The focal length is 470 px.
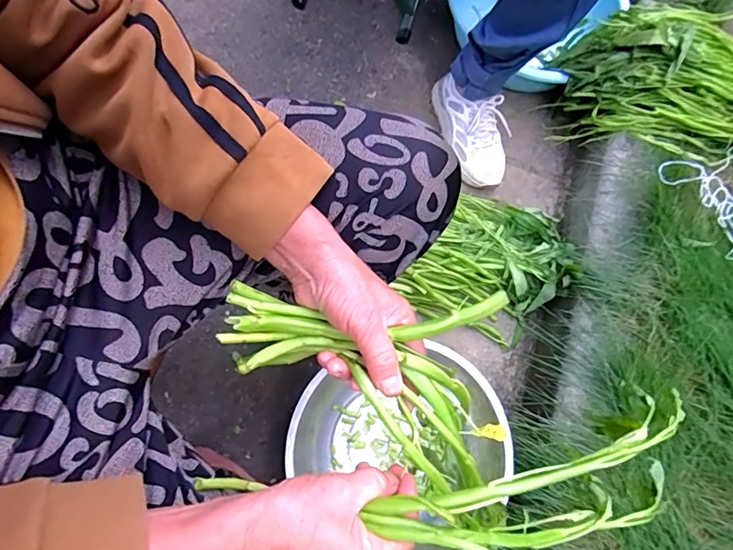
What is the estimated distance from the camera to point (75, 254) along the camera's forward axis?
1.075 feet

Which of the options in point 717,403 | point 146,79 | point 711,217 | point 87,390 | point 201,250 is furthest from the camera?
point 711,217

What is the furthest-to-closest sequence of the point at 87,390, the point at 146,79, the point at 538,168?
the point at 538,168
the point at 87,390
the point at 146,79

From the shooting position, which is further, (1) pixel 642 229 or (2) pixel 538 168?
(2) pixel 538 168

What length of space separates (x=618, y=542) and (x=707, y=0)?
96.5cm

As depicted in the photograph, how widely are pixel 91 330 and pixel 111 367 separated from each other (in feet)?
0.101

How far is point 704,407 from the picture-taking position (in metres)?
0.690

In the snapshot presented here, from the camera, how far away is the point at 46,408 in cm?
31.9

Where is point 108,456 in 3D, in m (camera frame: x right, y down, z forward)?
(-0.182, 0.128, 0.332)

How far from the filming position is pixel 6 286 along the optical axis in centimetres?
27.1

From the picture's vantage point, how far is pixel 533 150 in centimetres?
93.0

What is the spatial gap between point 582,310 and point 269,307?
0.546 metres

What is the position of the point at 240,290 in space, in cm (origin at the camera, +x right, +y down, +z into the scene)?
(-9.1, 1.1, 33.9)

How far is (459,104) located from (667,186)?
36.9 cm

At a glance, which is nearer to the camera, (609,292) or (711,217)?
(609,292)

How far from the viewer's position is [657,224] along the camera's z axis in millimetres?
700

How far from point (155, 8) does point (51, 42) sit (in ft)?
0.241

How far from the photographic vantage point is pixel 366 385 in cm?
33.6

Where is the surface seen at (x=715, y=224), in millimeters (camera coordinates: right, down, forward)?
(579, -84, 777)

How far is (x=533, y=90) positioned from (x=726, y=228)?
41.6cm

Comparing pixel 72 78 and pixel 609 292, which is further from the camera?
pixel 609 292

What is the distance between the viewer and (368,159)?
375 millimetres

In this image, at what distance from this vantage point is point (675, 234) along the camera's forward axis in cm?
72.2
